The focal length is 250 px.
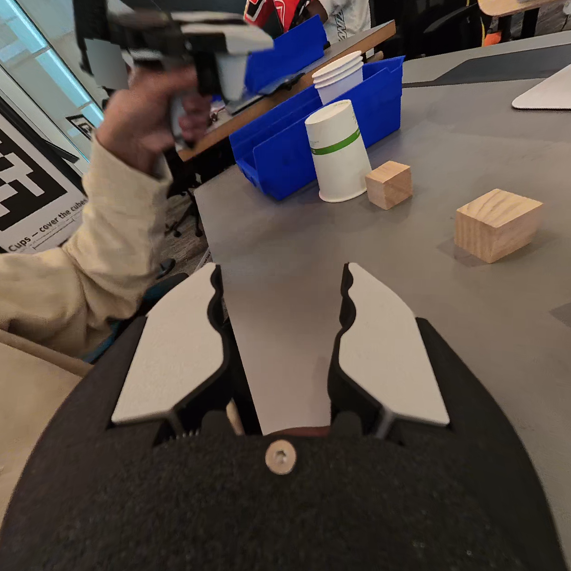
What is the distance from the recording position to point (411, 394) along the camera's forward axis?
65 mm

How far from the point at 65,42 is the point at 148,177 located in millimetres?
5333

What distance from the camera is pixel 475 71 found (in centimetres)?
50.0

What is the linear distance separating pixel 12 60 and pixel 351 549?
18.977 ft

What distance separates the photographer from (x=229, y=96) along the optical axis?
278mm

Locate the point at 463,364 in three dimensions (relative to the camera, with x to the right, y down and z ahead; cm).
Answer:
(5.1, 2.3, 7.3)

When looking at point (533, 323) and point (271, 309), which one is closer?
point (533, 323)

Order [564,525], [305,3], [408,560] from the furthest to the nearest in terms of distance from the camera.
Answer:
[305,3], [564,525], [408,560]

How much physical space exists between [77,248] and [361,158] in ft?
1.360

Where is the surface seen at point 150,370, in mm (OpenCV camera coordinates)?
(-38, 24, 70)

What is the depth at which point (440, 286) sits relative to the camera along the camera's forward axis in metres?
0.220

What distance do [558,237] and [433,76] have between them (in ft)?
1.921

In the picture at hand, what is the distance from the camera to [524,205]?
19.4 centimetres

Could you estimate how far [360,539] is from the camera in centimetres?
4.0

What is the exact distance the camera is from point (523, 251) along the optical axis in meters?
0.211

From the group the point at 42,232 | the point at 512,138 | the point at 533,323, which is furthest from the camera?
the point at 42,232

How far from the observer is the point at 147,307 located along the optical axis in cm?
46.7

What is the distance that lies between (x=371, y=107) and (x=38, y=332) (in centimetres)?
58.7

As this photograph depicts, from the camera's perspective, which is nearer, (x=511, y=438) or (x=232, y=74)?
(x=511, y=438)

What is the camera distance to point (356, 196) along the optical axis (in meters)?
0.369

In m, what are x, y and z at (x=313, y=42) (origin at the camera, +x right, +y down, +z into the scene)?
(0.090, -0.794, 0.812)

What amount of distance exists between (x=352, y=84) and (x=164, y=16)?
32.3 centimetres

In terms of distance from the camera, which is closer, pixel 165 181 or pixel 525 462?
pixel 525 462
